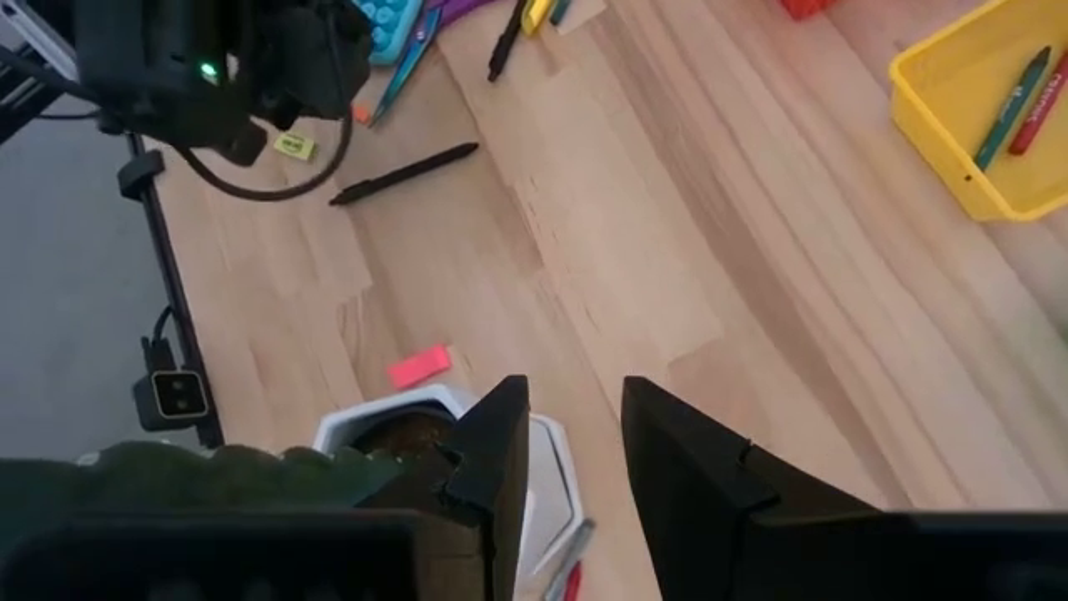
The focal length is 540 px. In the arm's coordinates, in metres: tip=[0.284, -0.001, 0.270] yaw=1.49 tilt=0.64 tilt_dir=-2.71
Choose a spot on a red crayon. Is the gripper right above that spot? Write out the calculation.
Red crayon: pixel (1047, 99)
Going straight down, the gripper lands at: (686, 402)
Offset right in the image ≈ 0.217 m
Offset up in the image ≈ 0.178 m
Image right, in the arm's axes = (cos(yaw), sin(yaw)) = (cos(1.49), sin(1.49)) = (0.081, 0.997)
Image up, in the arm's axes = (-sin(yaw), cos(yaw)) = (-0.997, 0.081)
Move = offset right × image right + offset up × image up = 0.217 × (0.081, 0.997) + 0.178 × (-0.997, 0.081) = (-0.160, 0.231) m
Target = tip + move = (0.284, -0.001) + (-0.160, 0.231) = (0.124, 0.230) m
Distance to move = √((-0.160)² + 0.231²) = 0.281 m
Lined up (within 0.02 m)? 0.281 ≥ 0.02, so no
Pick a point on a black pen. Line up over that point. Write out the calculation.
Black pen: pixel (506, 40)
Going straight down, the gripper lands at: (686, 402)
Offset right in the image ≈ -0.127 m
Offset up in the image ≈ 0.293 m
Image right, in the arm's axes = (cos(yaw), sin(yaw)) = (cos(1.49), sin(1.49)) = (0.081, 0.997)
Image up, in the arm's axes = (-sin(yaw), cos(yaw)) = (-0.997, 0.081)
Move = offset right × image right + offset up × image up = -0.127 × (0.081, 0.997) + 0.293 × (-0.997, 0.081) = (-0.302, -0.103) m
Target = tip + move = (0.284, -0.001) + (-0.302, -0.103) = (-0.018, -0.104) m
Distance to move = √((-0.302)² + (-0.103)²) = 0.319 m
Lined up already (within 0.02 m)? 0.319 ≥ 0.02, so no
